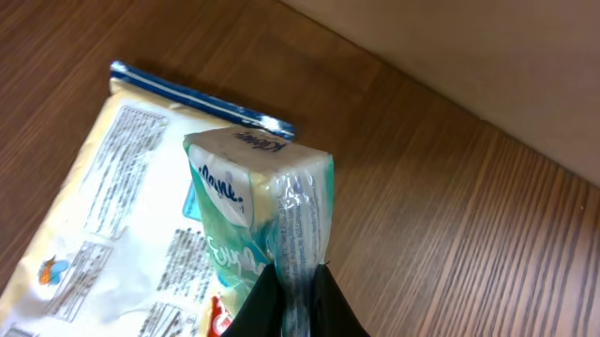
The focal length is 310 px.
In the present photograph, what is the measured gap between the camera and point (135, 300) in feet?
0.59

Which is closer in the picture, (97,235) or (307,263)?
(307,263)

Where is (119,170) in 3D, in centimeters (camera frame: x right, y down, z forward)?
(-11.8, 0.2, 20.1)

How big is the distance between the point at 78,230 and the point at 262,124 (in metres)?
0.14

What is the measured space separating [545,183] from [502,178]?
0.04 meters

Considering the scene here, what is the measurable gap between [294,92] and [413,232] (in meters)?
0.15

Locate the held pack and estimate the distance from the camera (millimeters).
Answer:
[103, 215], 196 millimeters

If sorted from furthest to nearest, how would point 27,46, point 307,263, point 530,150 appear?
point 530,150 > point 27,46 > point 307,263

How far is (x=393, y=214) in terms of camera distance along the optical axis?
0.24m

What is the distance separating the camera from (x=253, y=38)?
255 mm

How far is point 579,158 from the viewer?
0.25m

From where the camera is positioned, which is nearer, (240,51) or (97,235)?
(97,235)

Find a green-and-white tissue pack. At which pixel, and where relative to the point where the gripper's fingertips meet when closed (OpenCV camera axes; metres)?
(251,201), offset (-0.013, -0.025, -0.009)

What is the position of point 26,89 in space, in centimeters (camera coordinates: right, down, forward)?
(-19.8, -5.8, 22.1)

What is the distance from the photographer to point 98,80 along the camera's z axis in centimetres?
22.9

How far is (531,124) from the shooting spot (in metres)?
0.25

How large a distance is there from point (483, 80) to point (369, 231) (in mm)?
146

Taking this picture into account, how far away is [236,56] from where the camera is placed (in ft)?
0.82

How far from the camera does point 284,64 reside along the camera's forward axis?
255 millimetres
